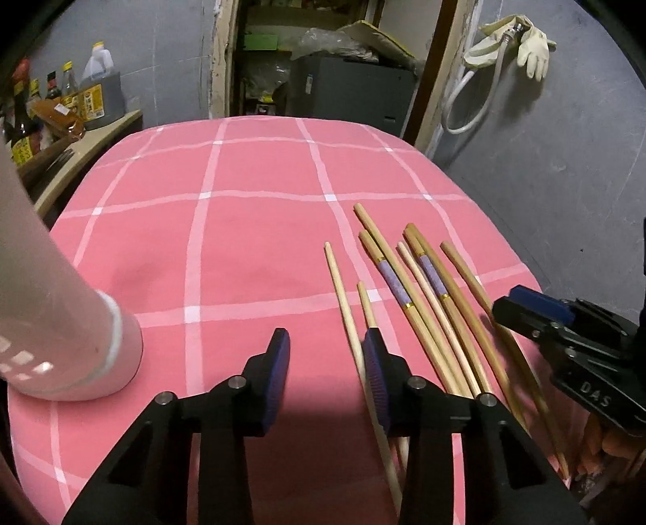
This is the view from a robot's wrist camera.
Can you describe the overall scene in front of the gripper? A table covered with a pink cloth with white lines has several chopsticks lying on it, with black gripper jaws reaching in from the bottom. A pale container stands on the left and another black gripper comes in from the right. Behind the table are grey walls, bottles on a ledge, and a pair of gloves hanging up.
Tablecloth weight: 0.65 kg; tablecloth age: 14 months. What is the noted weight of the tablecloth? 0.65 kg
If I'm looking through this camera, how far away is the pink checked cloth at pixel (242, 242)? Use meters. Digits only. 0.157
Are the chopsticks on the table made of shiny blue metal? No, they look like plain tan wood or bamboo, some with a patterned band.
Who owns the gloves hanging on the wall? Can't tell from the photo.
